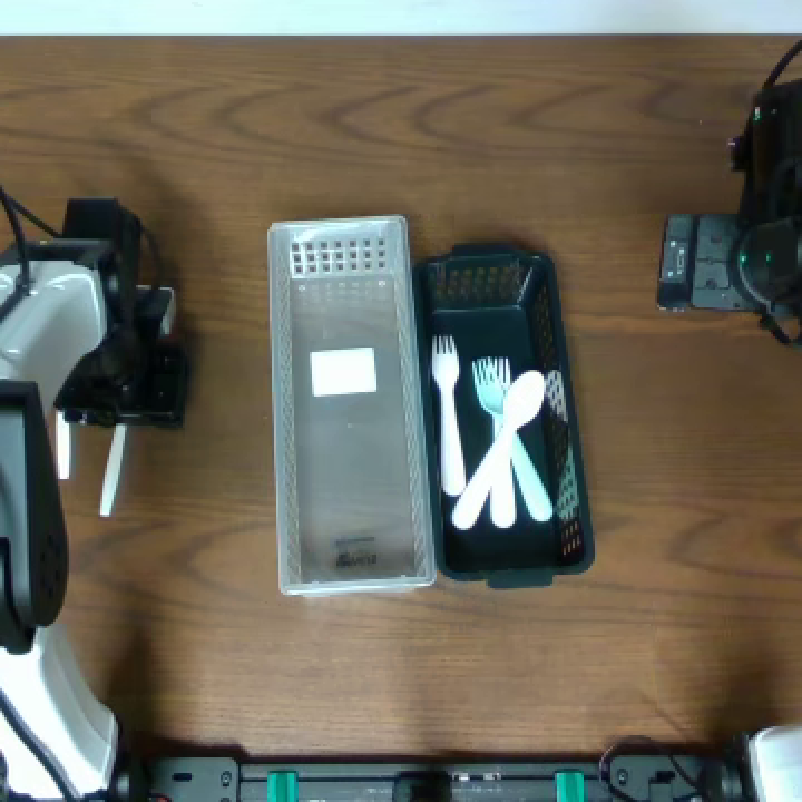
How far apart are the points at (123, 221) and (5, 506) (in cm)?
36.1
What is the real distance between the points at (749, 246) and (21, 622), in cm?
49.1
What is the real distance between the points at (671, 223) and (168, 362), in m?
0.42
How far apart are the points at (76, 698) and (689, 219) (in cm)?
52.7
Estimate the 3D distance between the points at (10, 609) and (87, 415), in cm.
38.7
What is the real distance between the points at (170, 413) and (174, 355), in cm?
5.3
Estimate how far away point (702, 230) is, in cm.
70.1
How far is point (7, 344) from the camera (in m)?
0.56
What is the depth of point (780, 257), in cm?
54.8
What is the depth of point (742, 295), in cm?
69.2
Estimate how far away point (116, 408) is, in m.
0.84
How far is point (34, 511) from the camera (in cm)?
50.2
